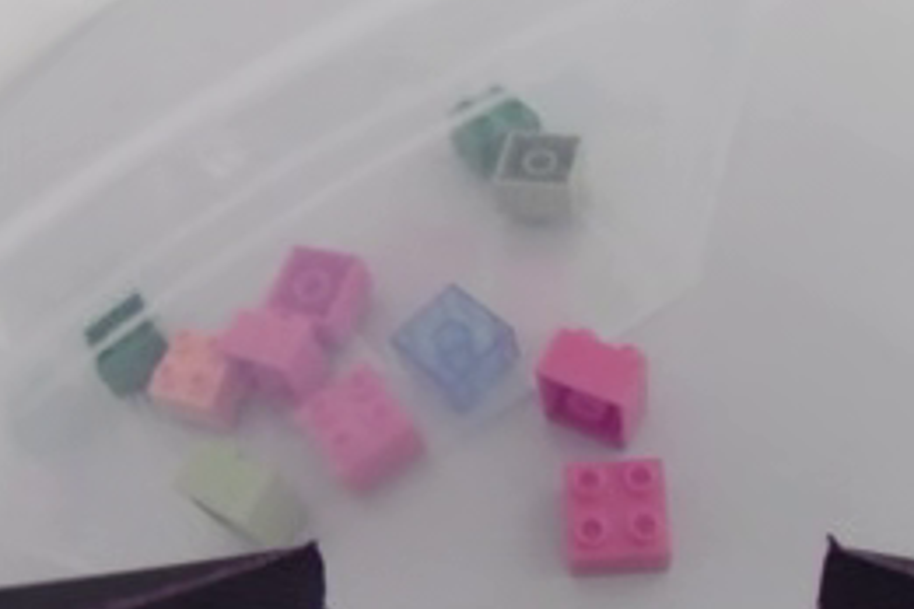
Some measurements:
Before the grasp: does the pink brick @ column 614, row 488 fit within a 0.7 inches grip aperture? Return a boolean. false
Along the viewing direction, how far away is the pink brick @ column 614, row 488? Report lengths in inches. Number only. 9.6
